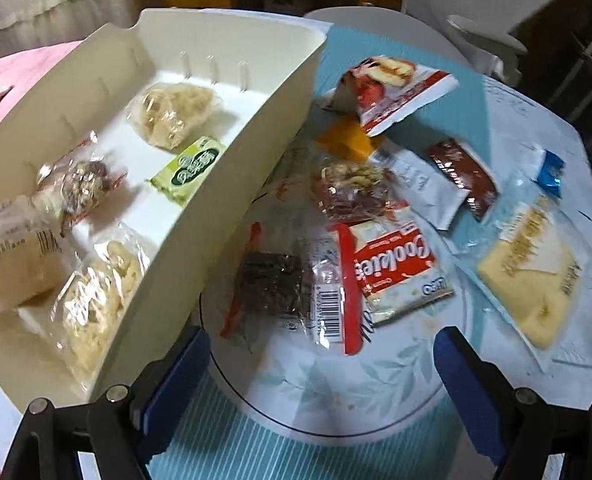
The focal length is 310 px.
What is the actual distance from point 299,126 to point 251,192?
0.079 metres

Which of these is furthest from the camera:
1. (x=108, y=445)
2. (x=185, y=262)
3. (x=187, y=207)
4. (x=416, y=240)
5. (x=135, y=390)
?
(x=416, y=240)

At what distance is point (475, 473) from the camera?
5.99 inches

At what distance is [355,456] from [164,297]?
5.97 inches

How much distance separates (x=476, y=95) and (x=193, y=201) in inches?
14.72

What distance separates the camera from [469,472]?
15.3 centimetres

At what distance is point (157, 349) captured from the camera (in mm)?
162

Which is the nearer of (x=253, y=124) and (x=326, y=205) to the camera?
(x=253, y=124)

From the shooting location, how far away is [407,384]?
0.603 feet

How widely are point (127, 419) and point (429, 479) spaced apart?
20.1 centimetres

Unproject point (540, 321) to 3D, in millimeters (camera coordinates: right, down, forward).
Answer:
(187, 62, 180)

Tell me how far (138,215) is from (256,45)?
17.7cm

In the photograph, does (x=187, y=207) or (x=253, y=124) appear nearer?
(x=187, y=207)

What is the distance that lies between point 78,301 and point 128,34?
0.288 metres

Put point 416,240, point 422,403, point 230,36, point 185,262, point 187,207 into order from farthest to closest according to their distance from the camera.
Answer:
point 230,36, point 416,240, point 422,403, point 185,262, point 187,207

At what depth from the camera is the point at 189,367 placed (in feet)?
0.301

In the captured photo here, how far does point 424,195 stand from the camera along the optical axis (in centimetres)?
22.7

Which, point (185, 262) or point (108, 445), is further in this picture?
point (185, 262)

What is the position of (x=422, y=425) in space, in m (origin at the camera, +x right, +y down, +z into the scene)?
(0.083, 0.126, 0.171)

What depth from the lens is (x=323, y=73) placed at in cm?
31.3

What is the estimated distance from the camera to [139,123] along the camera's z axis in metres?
0.250

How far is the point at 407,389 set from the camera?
0.182m

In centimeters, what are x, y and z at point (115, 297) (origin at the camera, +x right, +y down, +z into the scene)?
(-11.6, 3.6, 17.3)
